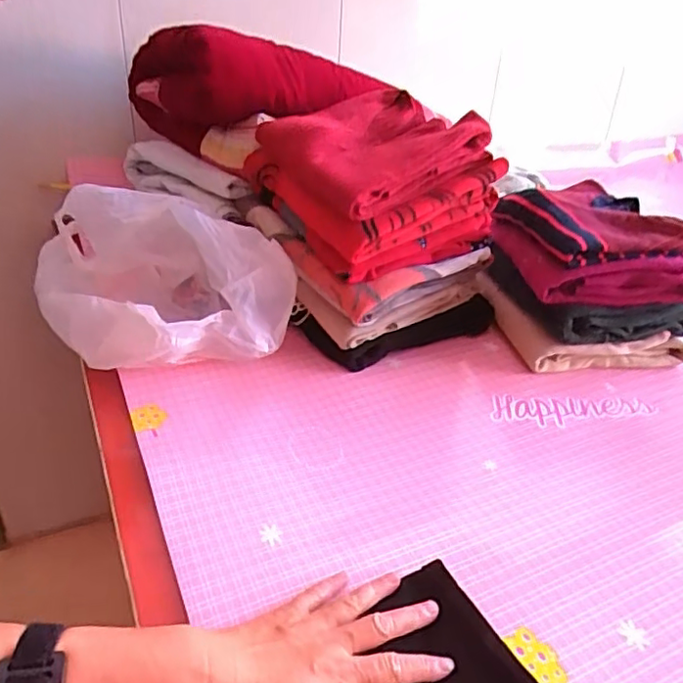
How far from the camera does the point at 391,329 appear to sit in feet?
2.39

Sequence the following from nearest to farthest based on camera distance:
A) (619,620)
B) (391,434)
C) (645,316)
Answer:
(619,620), (391,434), (645,316)

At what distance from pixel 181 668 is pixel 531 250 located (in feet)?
2.02

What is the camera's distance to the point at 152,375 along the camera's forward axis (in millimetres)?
699

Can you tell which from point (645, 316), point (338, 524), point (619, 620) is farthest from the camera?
point (645, 316)

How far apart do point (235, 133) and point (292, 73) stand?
113 millimetres

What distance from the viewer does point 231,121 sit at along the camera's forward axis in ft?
2.79

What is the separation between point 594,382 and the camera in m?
0.73

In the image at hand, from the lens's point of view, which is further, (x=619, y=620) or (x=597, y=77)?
(x=597, y=77)

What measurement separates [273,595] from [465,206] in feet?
1.56

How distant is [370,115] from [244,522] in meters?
0.52

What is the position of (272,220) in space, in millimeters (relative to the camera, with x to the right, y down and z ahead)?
(-91, -159, 790)

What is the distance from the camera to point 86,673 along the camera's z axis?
0.34 metres

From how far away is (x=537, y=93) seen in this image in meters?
1.46

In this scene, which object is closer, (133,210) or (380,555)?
(380,555)

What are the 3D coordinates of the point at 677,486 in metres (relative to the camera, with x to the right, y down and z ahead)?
(0.327, 0.141, 0.583)

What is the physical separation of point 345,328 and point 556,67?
3.882 ft

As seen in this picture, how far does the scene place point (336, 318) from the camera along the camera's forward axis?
0.73 m

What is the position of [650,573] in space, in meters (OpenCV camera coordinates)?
(0.255, 0.192, 0.496)

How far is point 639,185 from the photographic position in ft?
5.34

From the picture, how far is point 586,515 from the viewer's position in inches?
21.57

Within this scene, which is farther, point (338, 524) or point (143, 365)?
point (143, 365)

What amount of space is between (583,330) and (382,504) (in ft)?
1.09
